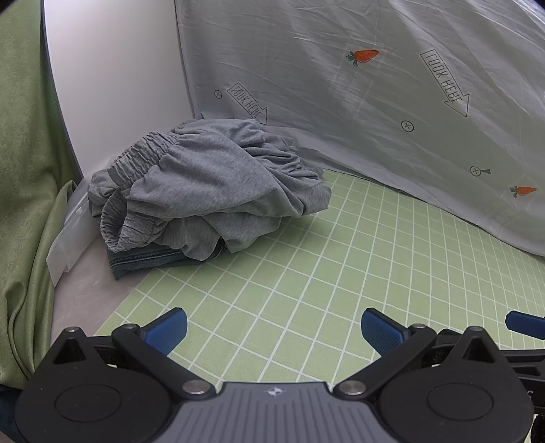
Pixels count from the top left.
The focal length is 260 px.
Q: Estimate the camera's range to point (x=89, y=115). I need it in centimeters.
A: Point (x=89, y=115) sits about 41.1 centimeters away.
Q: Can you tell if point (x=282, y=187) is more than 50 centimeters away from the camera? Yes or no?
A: no
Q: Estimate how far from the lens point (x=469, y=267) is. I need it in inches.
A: Roughly 15.5 inches.
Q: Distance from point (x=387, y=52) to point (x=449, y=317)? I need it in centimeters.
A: About 49.1 centimeters, straight-line.
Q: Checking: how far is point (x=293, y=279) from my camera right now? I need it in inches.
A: Depth: 14.3 inches.
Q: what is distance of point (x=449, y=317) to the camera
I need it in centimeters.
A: The depth is 31.2 centimeters.
